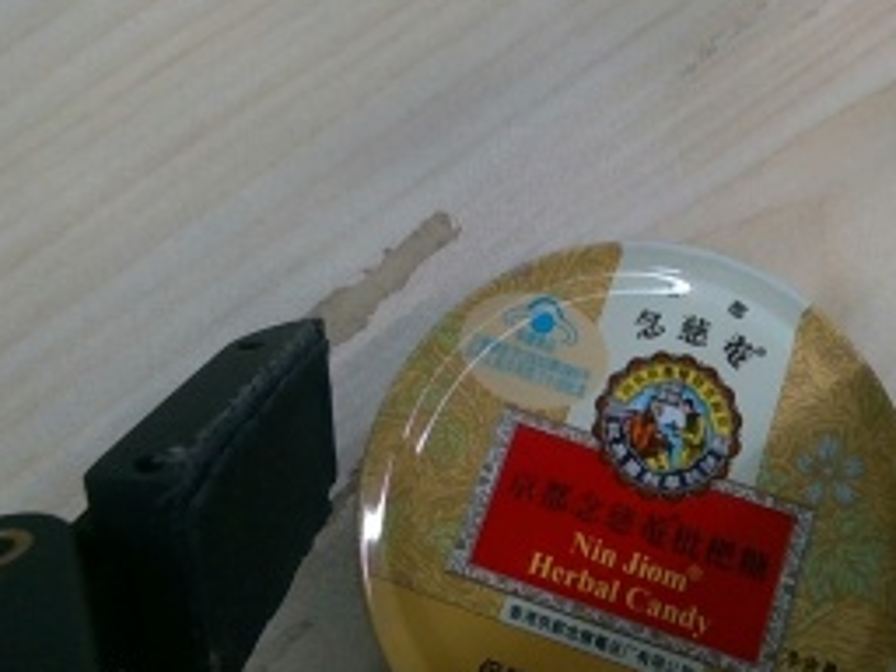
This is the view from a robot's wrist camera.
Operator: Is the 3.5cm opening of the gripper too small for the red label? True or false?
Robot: False.
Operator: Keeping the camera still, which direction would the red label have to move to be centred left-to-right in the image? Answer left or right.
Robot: Left.
